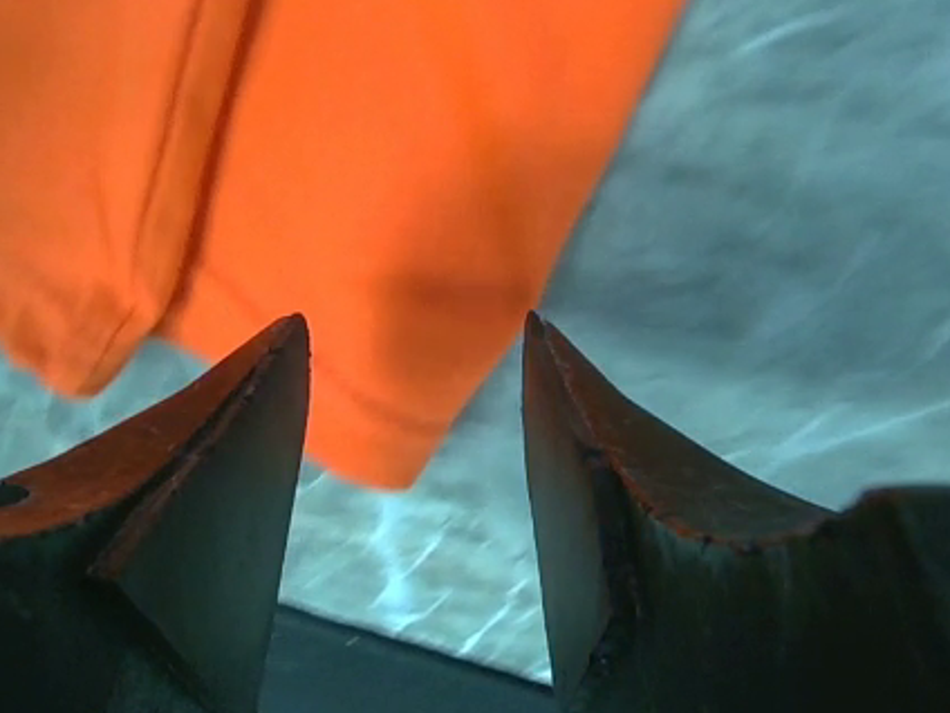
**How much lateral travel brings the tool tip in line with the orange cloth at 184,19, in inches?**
1.6 to the left

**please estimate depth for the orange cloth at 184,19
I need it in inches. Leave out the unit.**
6.2

